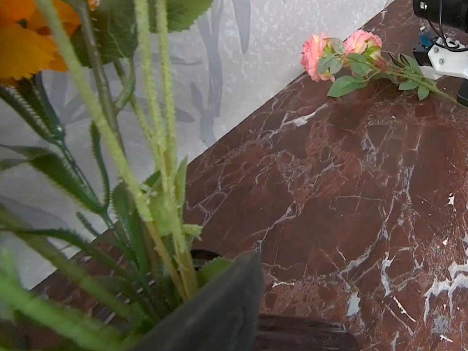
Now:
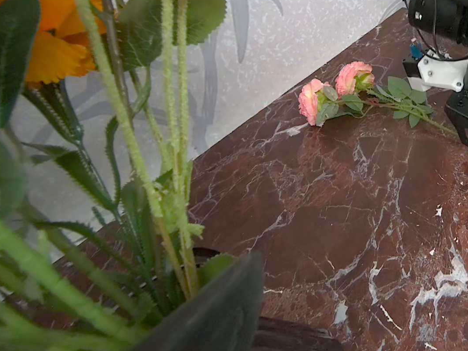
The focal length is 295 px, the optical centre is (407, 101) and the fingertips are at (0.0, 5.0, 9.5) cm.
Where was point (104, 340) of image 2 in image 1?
out of view
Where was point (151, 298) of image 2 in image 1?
[142, 310]
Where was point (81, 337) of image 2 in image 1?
out of view
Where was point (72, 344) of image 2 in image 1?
out of view
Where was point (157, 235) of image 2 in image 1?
[150, 239]
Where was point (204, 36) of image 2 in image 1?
[190, 22]
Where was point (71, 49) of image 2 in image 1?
[43, 41]
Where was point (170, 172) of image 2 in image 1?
[158, 173]
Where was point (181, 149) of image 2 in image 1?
[168, 147]
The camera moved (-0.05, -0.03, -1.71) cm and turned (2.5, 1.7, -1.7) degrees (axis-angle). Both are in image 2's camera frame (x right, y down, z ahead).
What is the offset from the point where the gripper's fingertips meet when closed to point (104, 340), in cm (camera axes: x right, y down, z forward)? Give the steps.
Same point in image 1: out of view, so can't triangulate
Depth ≈ 11.6 cm
Right of the camera ≈ -11.9 cm
Down from the camera ≈ 8.8 cm
From the fingertips = (right, down, depth) - fingertips = (-11.9, 8.8, 11.6) - (0.0, 5.0, 9.5) = (-11.9, 3.8, 2.1) cm
Is that point where the fingertips would close? no
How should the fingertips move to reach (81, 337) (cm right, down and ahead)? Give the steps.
Same point in image 1: out of view, so can't triangulate
Depth ≈ 11.0 cm
Right of the camera ≈ -12.2 cm
Down from the camera ≈ 8.3 cm
From the fingertips = (right, down, depth) - fingertips = (-12.2, 8.3, 11.0) - (0.0, 5.0, 9.5) = (-12.2, 3.3, 1.5) cm
Is that point where the fingertips would close? no
